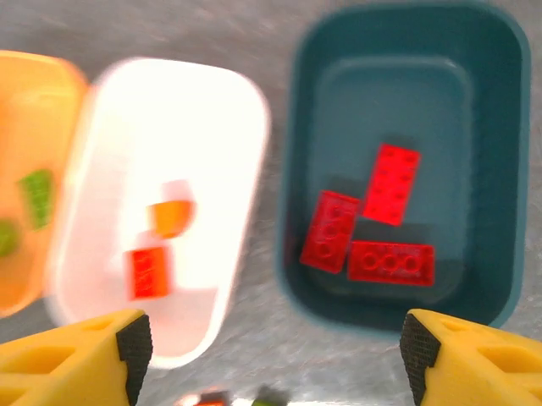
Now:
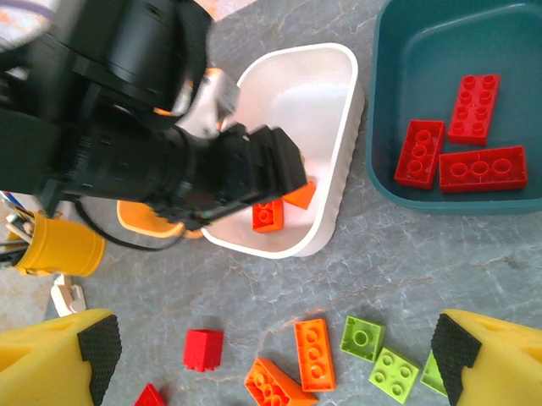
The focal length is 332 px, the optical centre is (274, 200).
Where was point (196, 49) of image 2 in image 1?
moved
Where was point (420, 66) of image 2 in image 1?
[337, 109]
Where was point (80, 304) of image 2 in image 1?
out of view
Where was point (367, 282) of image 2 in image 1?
[265, 364]
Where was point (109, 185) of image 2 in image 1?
moved
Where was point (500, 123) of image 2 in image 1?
[413, 204]
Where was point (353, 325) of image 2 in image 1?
out of view
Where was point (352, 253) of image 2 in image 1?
[251, 330]
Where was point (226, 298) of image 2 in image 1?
hidden
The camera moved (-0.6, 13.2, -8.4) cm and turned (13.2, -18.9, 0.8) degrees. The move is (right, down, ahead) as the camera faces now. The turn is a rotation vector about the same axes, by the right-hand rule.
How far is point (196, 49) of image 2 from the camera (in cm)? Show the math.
In image 1: it moved, so can't triangulate
Depth ≈ 18.0 cm
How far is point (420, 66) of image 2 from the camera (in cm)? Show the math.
In image 1: (337, 109)
Lens distortion: small
Corrected for the turn = (337, 109) rotated by (-13.2, 18.9, -0.8) degrees = (457, 180)
Disparity in y = 180 - 66 = 114 px
Pixels from centre = 180 - 200 = -20 px
Depth = (focal length · move down - pixels from centre · move ahead) / disparity = (332 · 13.2 - (-20) · (-8.4)) / 114 = (4382.4 - 168) / 114 = 4214.4 / 114 = 37.0 cm
